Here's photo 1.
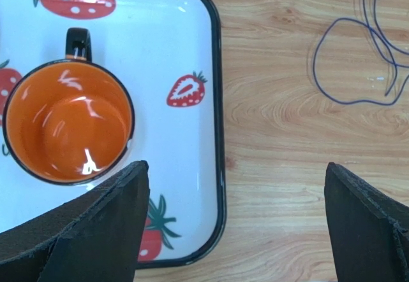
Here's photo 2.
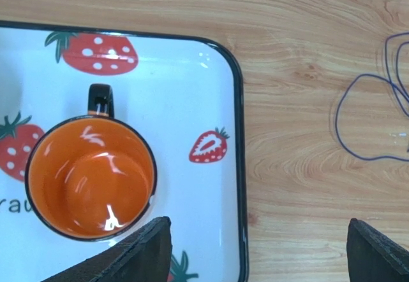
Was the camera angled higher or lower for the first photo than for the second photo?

lower

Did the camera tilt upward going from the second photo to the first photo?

no

